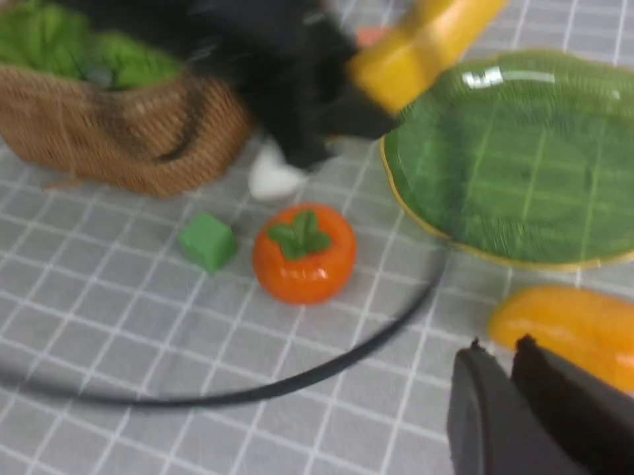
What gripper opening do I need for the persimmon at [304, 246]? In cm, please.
8.2 cm

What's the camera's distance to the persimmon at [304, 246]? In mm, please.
463 mm

